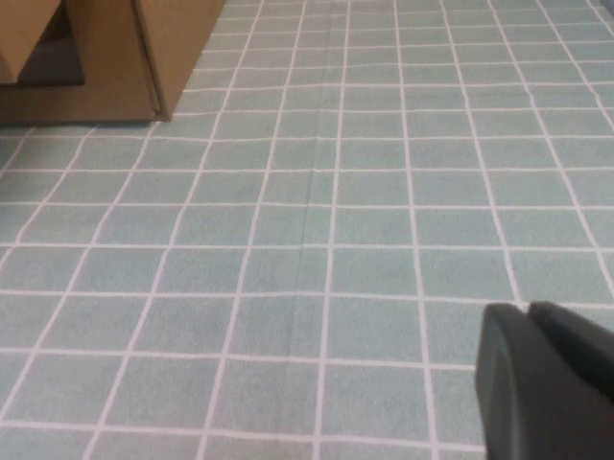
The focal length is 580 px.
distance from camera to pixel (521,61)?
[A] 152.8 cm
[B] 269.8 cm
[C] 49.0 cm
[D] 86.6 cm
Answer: C
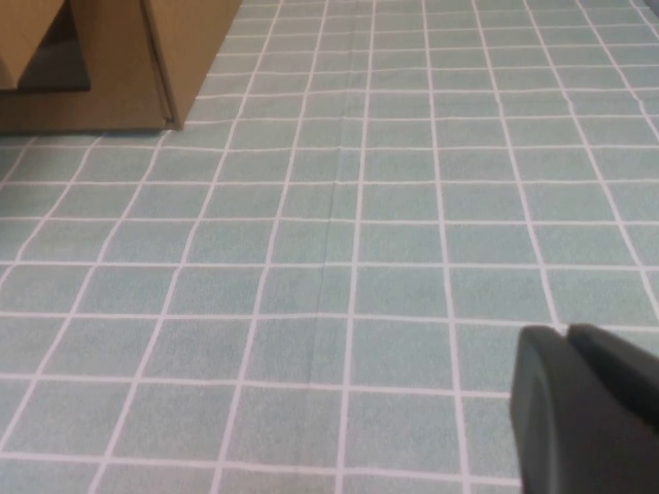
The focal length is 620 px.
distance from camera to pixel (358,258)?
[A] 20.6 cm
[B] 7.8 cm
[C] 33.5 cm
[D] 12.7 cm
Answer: C
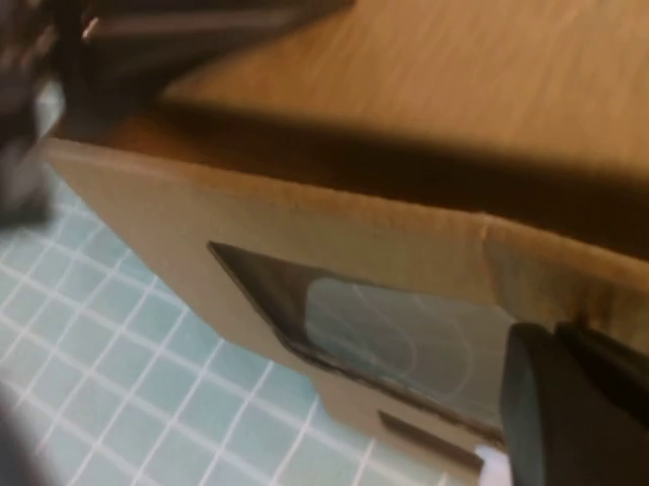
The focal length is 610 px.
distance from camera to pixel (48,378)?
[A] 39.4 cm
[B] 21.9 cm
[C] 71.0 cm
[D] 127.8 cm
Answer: A
